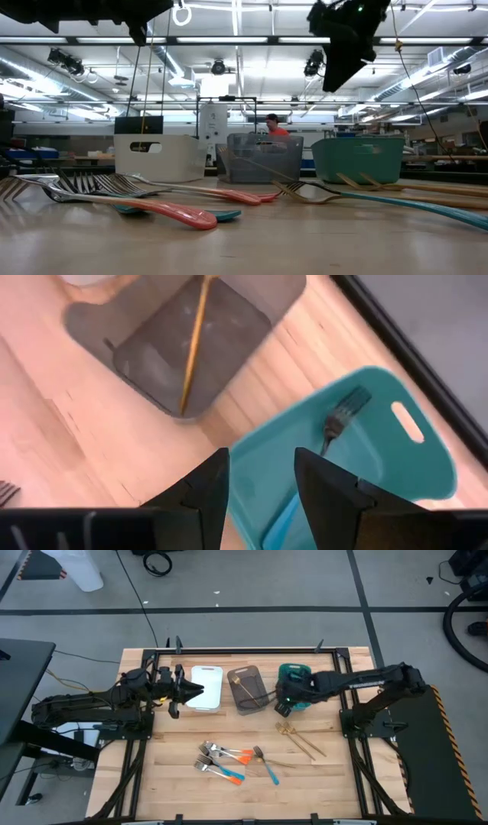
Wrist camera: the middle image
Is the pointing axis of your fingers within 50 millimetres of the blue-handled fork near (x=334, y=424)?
no
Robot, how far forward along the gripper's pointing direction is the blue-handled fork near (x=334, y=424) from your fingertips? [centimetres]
16.2 centimetres
